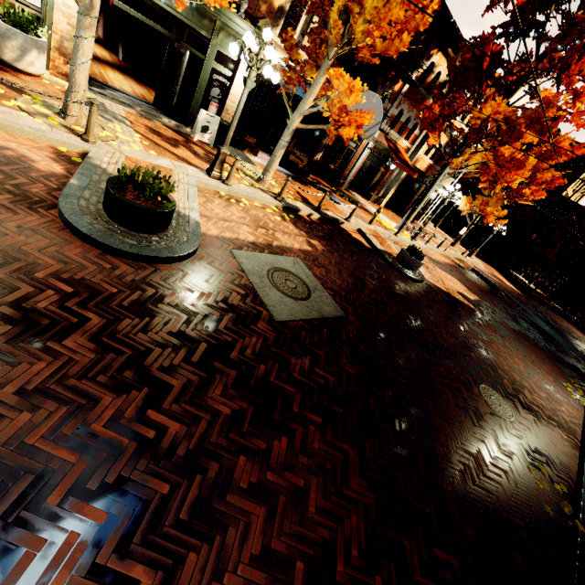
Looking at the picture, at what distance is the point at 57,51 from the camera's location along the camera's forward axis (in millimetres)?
7922

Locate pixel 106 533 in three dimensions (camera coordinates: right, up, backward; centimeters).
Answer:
(-137, -177, -215)

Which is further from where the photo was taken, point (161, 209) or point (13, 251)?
point (161, 209)

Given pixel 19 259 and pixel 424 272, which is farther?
pixel 424 272

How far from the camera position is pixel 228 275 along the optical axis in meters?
5.40

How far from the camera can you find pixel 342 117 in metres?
8.44

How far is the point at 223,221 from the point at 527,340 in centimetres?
1466

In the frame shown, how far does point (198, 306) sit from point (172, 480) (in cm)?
235

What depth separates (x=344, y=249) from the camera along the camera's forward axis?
10.1 metres

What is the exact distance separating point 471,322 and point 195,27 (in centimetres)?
1375

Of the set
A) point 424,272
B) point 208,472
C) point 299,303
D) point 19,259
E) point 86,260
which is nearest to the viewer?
point 208,472

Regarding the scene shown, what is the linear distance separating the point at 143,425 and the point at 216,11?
38.5ft

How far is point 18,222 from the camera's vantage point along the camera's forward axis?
3.90m

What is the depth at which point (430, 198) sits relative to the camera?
992 inches

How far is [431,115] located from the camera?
1304 centimetres

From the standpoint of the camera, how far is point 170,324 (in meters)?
3.88

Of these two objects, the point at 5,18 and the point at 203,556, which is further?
the point at 5,18

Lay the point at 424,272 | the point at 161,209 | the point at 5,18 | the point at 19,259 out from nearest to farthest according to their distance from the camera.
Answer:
the point at 19,259 → the point at 161,209 → the point at 5,18 → the point at 424,272

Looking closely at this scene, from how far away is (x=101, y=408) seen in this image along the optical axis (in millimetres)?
2744

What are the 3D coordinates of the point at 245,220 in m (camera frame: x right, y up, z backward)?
(-1.24, 1.88, -7.68)

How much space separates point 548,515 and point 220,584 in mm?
5631

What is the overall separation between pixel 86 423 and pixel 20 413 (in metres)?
0.48

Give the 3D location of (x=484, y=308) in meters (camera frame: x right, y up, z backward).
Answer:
(9.25, -0.77, -14.06)
